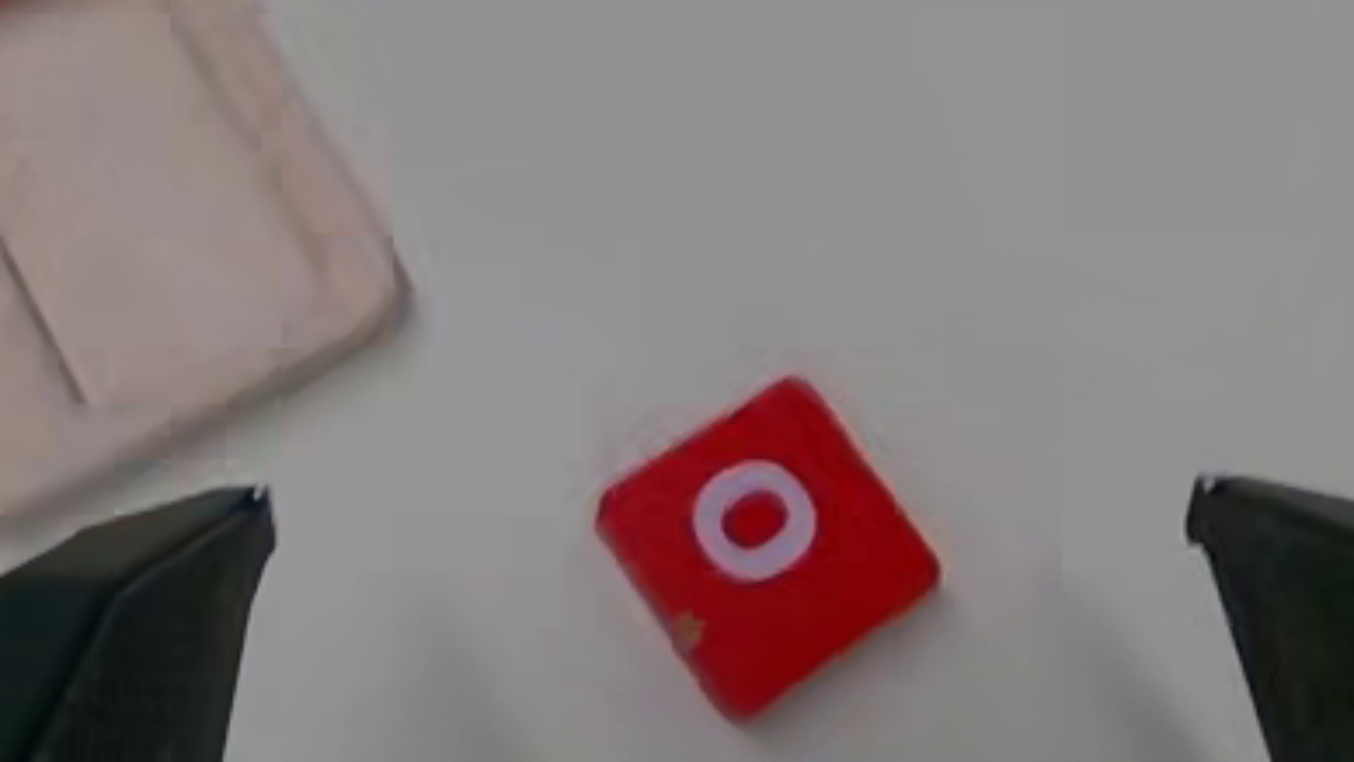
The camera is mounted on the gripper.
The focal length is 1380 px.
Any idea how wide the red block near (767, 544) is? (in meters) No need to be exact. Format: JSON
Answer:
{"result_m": 0.03}
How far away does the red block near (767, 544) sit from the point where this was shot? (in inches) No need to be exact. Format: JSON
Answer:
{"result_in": 7}
